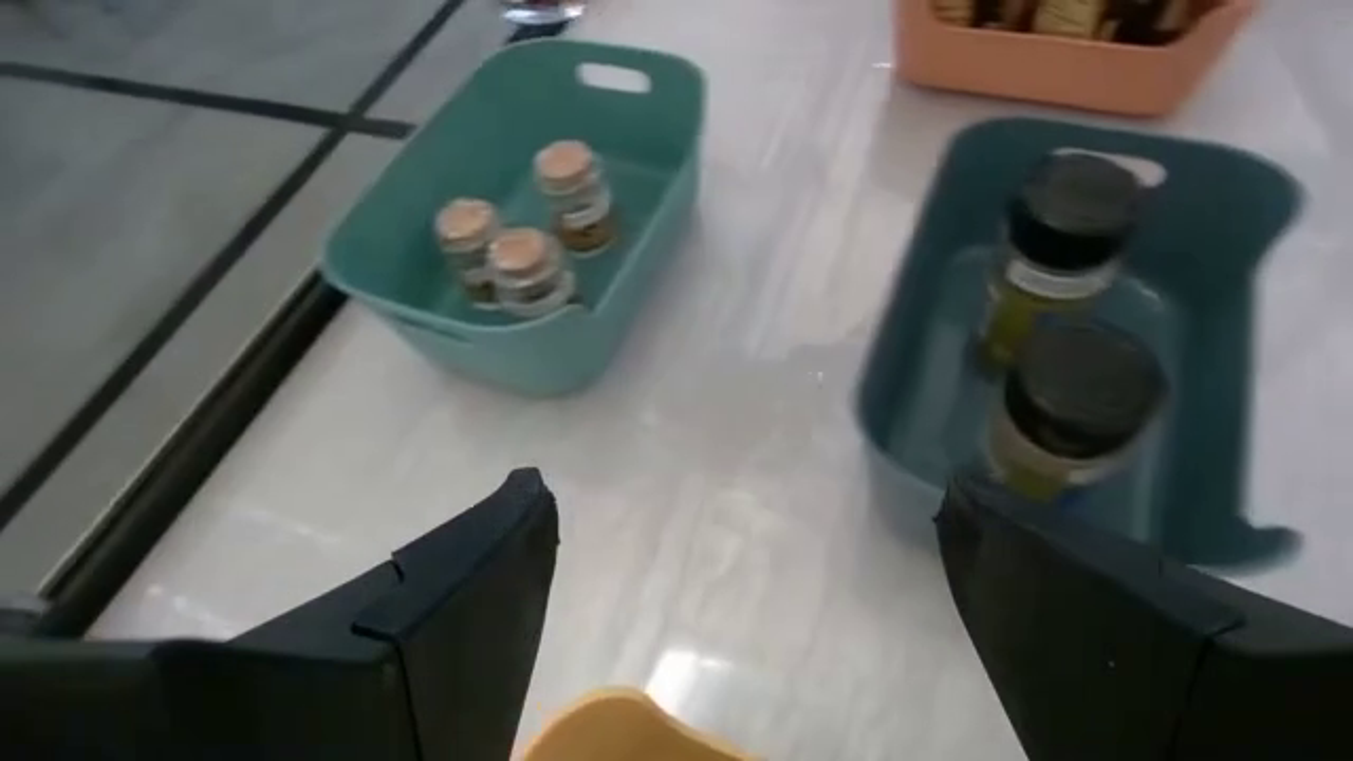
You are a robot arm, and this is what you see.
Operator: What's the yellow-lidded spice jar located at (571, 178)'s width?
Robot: 3.4 cm
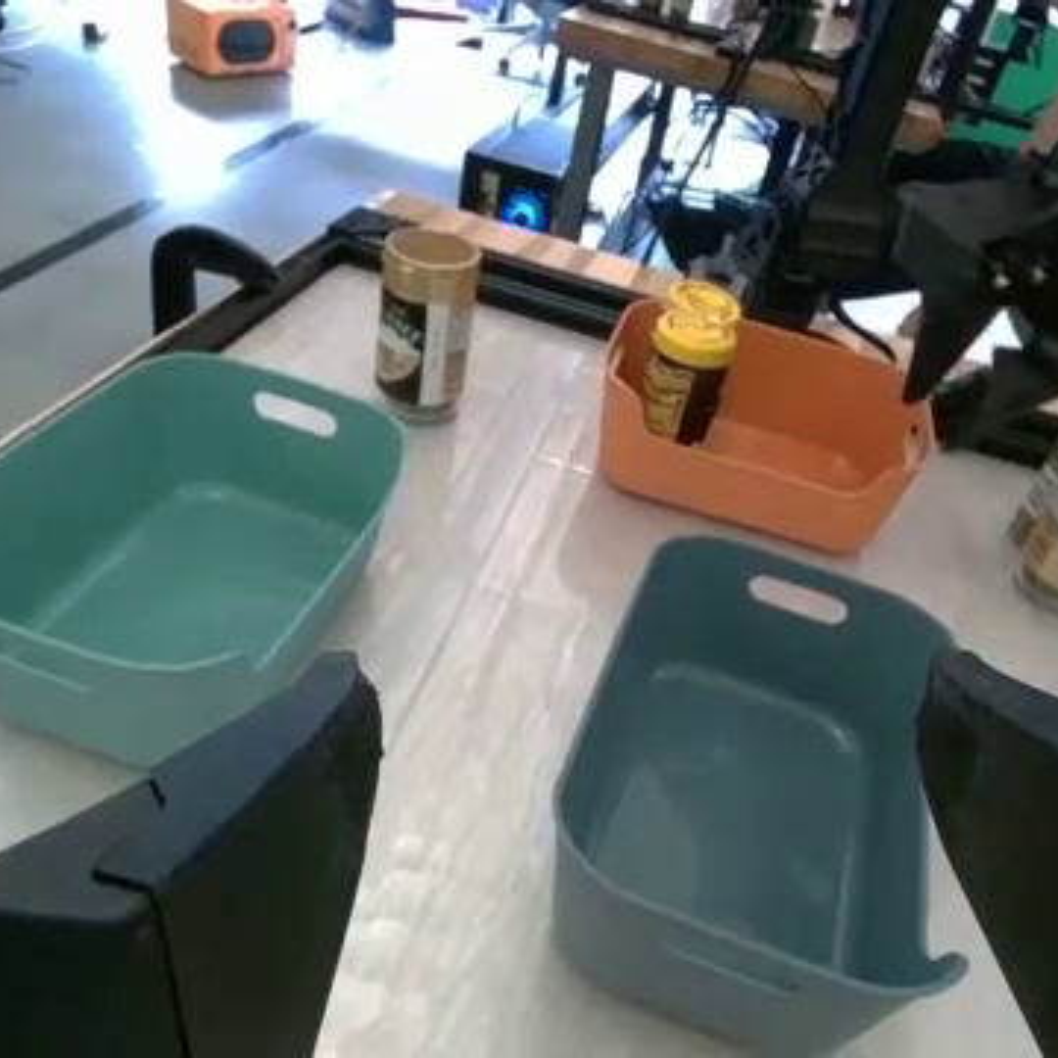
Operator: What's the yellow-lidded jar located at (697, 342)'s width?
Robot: 4.3 cm
